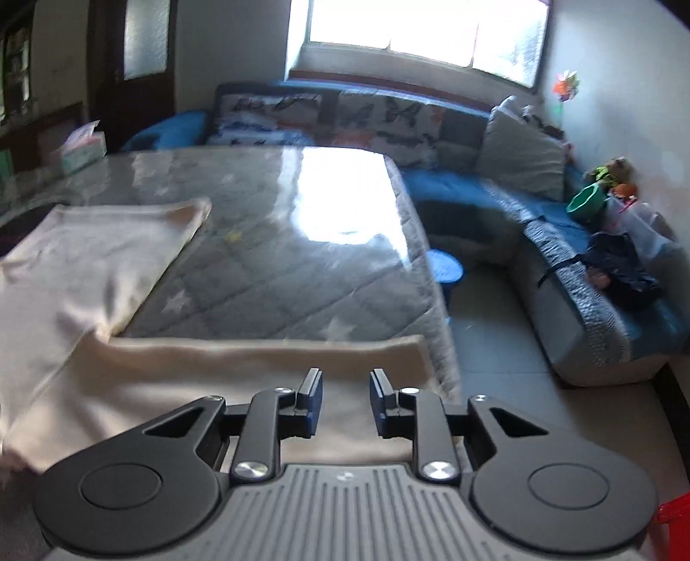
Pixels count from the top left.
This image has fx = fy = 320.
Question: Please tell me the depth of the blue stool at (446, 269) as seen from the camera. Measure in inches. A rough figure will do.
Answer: 45 in.

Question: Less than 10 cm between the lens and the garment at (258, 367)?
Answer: No.

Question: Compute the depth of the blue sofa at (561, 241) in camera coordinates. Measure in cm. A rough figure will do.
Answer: 114 cm.

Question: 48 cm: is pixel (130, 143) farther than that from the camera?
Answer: Yes.

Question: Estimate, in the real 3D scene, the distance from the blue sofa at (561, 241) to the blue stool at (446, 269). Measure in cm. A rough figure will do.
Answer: 57 cm.

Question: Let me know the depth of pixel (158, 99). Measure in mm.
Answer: 1741 mm.

